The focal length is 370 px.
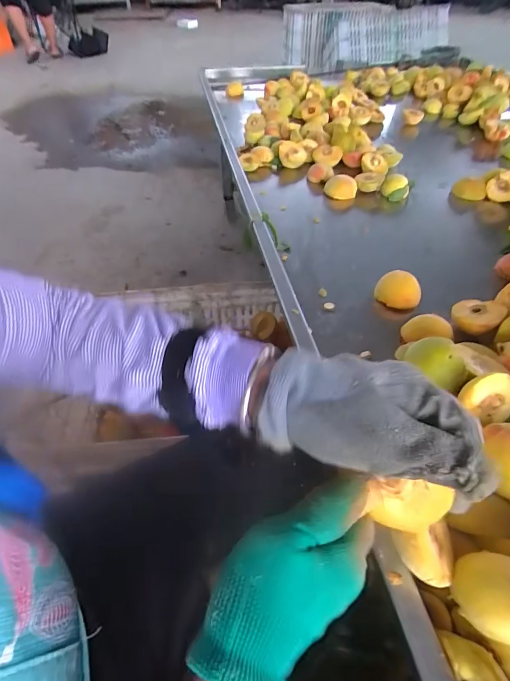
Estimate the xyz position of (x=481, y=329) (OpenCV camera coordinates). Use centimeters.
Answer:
(29.8, -1.5, 48.8)

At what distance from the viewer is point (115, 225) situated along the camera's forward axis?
5.605 ft

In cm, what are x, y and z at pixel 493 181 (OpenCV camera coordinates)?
(49.6, -33.1, 77.4)

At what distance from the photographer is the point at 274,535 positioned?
0.192 m

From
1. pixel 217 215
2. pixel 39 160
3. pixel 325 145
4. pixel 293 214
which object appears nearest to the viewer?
pixel 293 214

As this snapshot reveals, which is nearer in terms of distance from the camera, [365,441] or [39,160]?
[365,441]

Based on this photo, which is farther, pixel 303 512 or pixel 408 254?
pixel 408 254

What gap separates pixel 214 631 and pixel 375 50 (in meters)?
2.219

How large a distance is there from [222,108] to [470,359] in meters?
1.226

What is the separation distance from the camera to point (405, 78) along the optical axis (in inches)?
54.82

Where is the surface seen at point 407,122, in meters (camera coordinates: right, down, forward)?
(0.453, -0.646, 1.105)

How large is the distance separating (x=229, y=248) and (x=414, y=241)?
0.952 m

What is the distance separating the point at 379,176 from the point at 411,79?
87.3cm

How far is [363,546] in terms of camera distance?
0.211 meters

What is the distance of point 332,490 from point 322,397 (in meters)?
0.053

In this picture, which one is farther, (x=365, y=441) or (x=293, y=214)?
(x=293, y=214)

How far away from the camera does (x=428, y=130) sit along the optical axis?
1.119 metres

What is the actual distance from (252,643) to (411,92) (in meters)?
1.625

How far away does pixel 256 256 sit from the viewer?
1.389 m

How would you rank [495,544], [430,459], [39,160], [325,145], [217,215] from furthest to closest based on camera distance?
[39,160] → [217,215] → [325,145] → [495,544] → [430,459]

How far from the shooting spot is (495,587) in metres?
0.252

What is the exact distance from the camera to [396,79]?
1389 millimetres

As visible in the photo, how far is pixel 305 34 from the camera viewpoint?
1754mm
